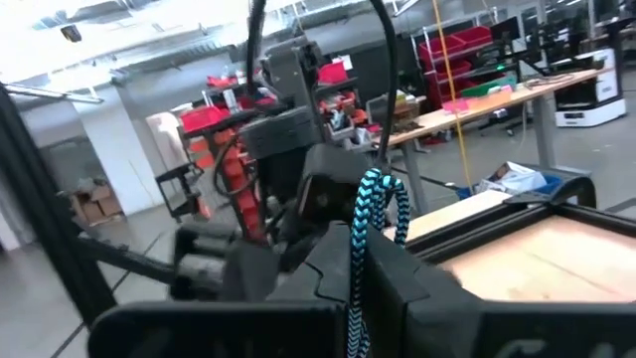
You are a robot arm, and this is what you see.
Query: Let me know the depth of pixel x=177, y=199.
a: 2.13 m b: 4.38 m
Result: b
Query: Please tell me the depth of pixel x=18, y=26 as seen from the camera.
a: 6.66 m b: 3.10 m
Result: b
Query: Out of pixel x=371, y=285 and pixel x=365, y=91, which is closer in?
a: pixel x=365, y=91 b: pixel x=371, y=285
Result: b
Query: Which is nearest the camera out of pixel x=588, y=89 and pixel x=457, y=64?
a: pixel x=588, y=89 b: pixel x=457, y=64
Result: a
